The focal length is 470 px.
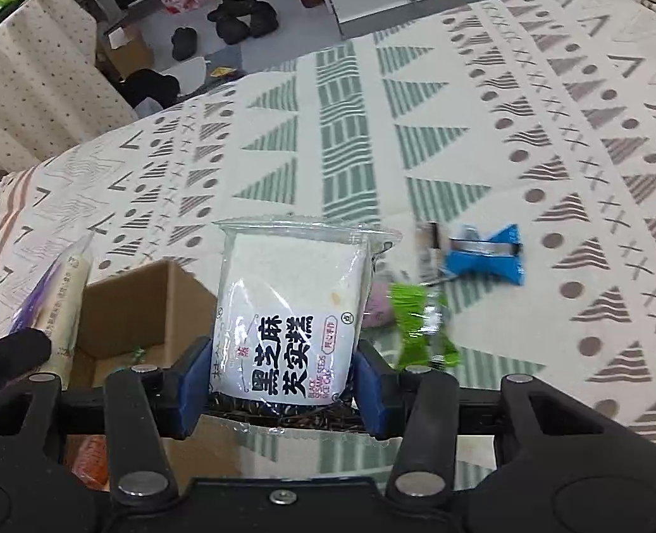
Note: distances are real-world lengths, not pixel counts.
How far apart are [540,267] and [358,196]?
0.176 meters

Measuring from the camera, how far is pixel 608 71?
0.392 meters

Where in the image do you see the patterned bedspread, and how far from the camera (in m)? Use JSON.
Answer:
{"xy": [586, 172], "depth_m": 0.349}

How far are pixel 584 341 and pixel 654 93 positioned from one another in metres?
0.272

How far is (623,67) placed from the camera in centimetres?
38.8

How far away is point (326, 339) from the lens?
0.119 m

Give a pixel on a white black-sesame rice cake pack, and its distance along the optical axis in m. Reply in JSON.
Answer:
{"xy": [292, 317], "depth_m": 0.121}

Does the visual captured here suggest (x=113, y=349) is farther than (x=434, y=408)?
Yes

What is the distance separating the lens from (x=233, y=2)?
1.818m

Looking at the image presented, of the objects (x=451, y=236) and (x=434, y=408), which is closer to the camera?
(x=434, y=408)

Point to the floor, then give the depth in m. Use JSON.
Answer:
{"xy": [302, 22], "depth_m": 1.676}

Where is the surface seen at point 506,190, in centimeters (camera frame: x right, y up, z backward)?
(14.9, 6.0, -36.9)

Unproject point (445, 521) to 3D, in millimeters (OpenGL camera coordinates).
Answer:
(16, -33, -53)

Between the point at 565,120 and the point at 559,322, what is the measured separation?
207 millimetres

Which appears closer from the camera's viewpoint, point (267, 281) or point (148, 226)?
point (267, 281)

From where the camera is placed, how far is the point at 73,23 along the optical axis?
83.6 cm

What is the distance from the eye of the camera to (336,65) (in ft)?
1.856

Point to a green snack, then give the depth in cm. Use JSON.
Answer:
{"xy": [422, 330], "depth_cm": 29.3}

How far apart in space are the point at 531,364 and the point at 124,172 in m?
0.566

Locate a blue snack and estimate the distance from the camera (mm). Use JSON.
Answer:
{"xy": [485, 254], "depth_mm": 320}

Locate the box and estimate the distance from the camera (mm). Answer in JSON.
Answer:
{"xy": [143, 317], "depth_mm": 349}

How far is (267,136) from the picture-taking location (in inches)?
20.98

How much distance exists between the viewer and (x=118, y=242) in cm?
51.0
